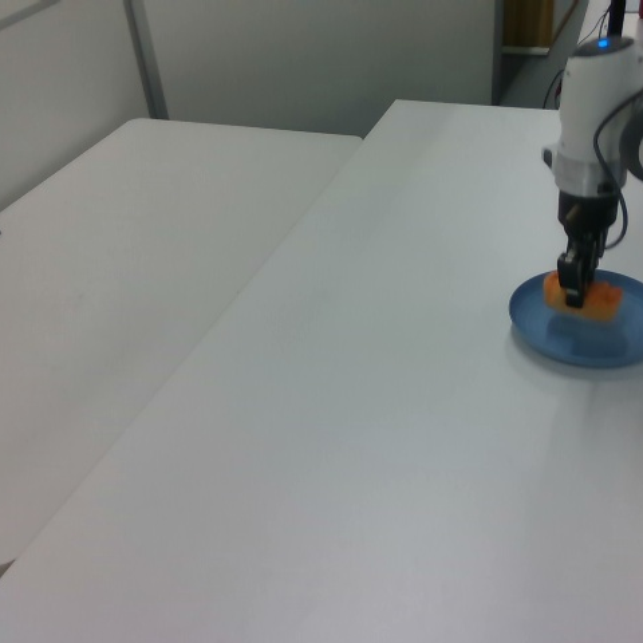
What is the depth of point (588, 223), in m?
1.046
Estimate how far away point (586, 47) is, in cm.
95.6
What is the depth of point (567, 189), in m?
1.030
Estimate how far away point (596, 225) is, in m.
1.047
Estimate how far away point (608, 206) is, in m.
1.037
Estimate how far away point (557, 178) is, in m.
1.043
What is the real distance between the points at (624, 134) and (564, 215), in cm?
17.9
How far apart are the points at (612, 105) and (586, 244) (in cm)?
19.3
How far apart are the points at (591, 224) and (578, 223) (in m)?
0.017
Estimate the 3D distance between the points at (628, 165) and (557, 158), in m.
0.133
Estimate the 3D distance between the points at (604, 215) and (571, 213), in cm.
4.1
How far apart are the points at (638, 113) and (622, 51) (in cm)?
8.5
